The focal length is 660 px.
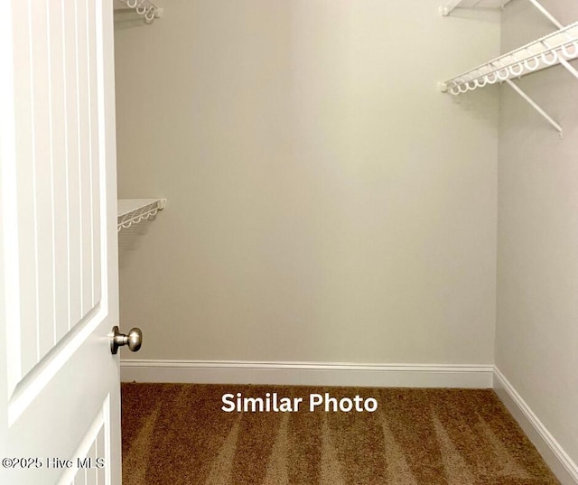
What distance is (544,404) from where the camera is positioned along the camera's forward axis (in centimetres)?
230

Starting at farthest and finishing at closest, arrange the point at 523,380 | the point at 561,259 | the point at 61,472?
the point at 523,380
the point at 561,259
the point at 61,472

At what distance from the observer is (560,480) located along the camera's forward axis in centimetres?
212

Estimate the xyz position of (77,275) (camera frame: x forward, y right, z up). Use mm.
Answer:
(991, -317, -49)

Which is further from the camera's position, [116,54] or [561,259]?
[116,54]

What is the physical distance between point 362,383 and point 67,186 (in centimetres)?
224

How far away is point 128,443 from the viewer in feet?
7.92

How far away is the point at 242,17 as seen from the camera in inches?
111

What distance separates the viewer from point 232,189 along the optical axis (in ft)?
9.53

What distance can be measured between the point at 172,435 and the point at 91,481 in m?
1.42

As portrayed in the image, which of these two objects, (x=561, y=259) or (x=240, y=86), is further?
(x=240, y=86)

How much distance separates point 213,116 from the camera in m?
2.87

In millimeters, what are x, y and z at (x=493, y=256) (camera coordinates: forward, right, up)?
(2883, 891, -63)

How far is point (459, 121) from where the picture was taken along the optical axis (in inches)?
111

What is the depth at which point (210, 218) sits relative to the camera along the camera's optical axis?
2928 mm

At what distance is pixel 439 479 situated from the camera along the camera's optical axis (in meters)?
2.17

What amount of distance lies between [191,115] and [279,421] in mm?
1341

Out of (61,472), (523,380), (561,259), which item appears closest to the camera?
(61,472)

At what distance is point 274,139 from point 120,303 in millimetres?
1005

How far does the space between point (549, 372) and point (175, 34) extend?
2000 mm

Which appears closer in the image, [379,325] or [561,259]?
[561,259]

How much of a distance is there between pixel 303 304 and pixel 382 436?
719 mm

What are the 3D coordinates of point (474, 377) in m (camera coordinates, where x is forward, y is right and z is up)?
(2.94, 0.82, -0.60)
